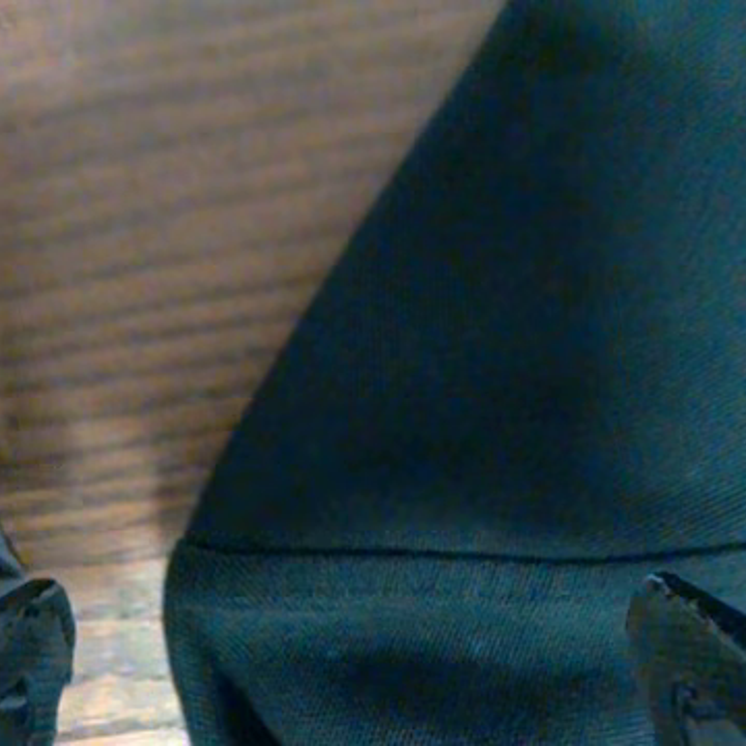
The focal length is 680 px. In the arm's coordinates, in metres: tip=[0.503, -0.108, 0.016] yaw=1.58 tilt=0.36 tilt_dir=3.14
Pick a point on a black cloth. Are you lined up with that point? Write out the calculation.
Black cloth: at (618, 374)
Going straight down, the gripper lands at: (346, 560)
Gap right in the image ≈ 0.045 m
Gap up in the image ≈ 0.033 m
Image right, in the arm's axes = (cos(yaw), sin(yaw)) = (cos(1.58), sin(1.58)) = (-0.009, 1.000)
Image up, in the arm's axes = (-sin(yaw), cos(yaw)) = (-1.000, -0.009)
Move = gap right × image right + gap up × image up = 0.045 × (-0.009, 1.000) + 0.033 × (-1.000, -0.009) = (-0.033, 0.045) m
New position = tip + move = (0.503, -0.108) + (-0.033, 0.045) = (0.470, -0.063) m
Distance to move = √((-0.033)² + 0.045²) = 0.056 m
Lined up (within 0.02 m)? 0.056 ≥ 0.02, so no
